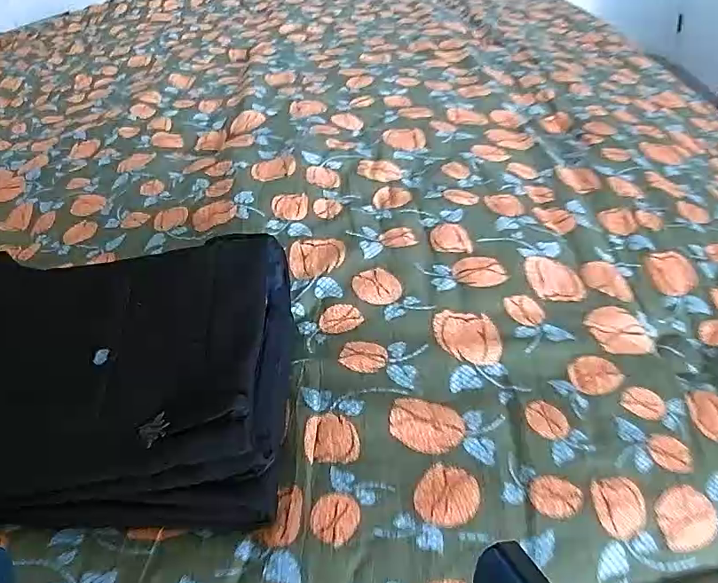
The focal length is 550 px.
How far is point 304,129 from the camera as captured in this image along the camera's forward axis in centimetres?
60.3

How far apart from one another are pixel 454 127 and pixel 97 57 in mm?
857

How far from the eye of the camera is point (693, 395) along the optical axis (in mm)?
326

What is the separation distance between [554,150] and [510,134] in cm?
5.4

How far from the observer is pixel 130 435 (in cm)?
27.4

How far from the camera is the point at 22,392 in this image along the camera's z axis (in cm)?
30.3

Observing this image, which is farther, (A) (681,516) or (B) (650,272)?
(B) (650,272)

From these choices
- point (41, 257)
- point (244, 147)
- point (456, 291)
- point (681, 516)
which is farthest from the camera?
point (244, 147)

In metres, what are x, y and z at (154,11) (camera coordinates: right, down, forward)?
(-0.487, -0.768, 1.251)

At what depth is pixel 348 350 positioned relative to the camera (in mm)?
363

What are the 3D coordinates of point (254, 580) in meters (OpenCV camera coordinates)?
(-0.049, 0.146, 0.245)

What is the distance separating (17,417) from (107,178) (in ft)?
1.18

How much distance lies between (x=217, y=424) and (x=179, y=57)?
886 mm

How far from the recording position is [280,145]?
1.877 feet

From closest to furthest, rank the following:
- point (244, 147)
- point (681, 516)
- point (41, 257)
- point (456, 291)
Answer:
point (681, 516) < point (456, 291) < point (41, 257) < point (244, 147)

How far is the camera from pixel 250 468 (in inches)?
10.40

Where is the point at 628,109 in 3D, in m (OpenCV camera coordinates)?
(0.375, -0.257, 0.654)

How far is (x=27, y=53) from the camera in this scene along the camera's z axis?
44.84 inches

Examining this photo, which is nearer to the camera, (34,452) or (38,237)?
(34,452)

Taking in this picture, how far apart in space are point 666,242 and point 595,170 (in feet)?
0.40

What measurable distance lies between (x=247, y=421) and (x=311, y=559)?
78 mm

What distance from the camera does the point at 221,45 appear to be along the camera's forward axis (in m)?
0.94

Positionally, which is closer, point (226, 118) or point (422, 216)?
point (422, 216)
